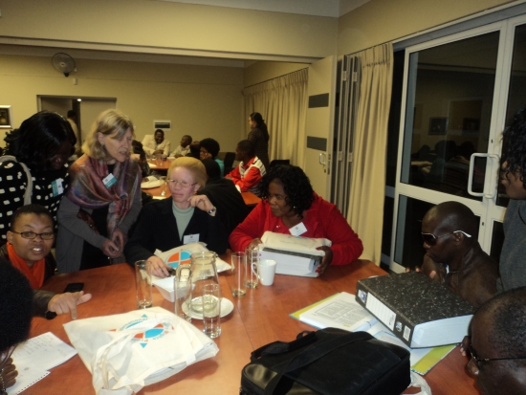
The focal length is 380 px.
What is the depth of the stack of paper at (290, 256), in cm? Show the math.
Opposite edges: (258, 247), (324, 255)
Real size ≈ 32.7 cm
Size in pixels = sqrt((324 - 258)^2 + (255 - 247)^2) = 66 px
Distance = focal length * real size / size in pixels = 380 * 32.7 / 66 = 188.3 cm
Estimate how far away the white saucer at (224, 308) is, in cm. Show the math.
Opposite edges: (185, 312), (234, 305)
Real size ≈ 19.2 cm
Size in pixels = sqrt((234 - 185)^2 + (312 - 305)^2) = 49 px
Distance = focal length * real size / size in pixels = 380 * 19.2 / 49 = 148.9 cm
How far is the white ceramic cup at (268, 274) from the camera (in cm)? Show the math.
Opposite edges: (267, 259), (267, 285)
Real size ≈ 12.3 cm
Size in pixels = 285 - 259 = 26 px
Distance = focal length * real size / size in pixels = 380 * 12.3 / 26 = 179.8 cm
